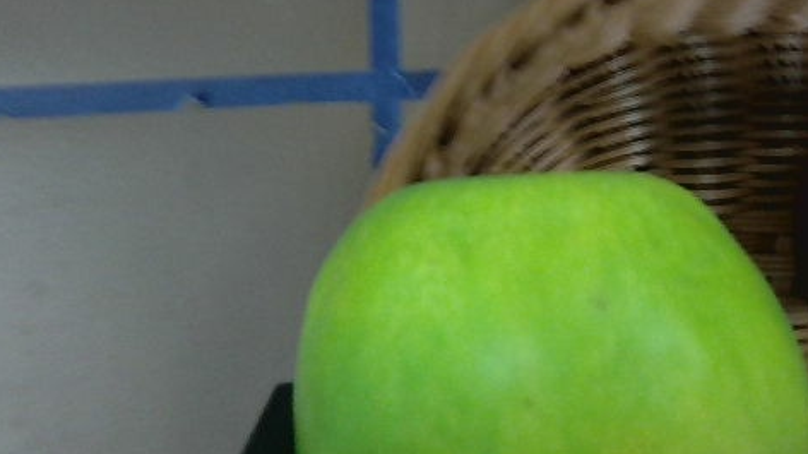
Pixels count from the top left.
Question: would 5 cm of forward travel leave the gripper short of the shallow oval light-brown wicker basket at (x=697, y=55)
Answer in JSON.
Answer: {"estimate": true}

